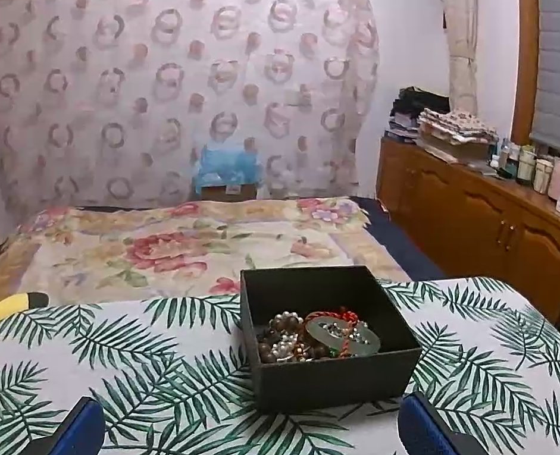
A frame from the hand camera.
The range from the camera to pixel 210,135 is 2.0 metres.
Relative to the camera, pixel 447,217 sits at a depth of 1.7 metres.
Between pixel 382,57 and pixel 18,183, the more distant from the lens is pixel 382,57.
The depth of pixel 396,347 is 0.3 metres.
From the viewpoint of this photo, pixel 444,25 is 2.0 metres away.
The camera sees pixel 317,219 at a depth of 1.4 metres.
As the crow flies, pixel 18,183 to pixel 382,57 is 2.3 metres.
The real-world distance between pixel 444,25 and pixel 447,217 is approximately 1.4 metres.
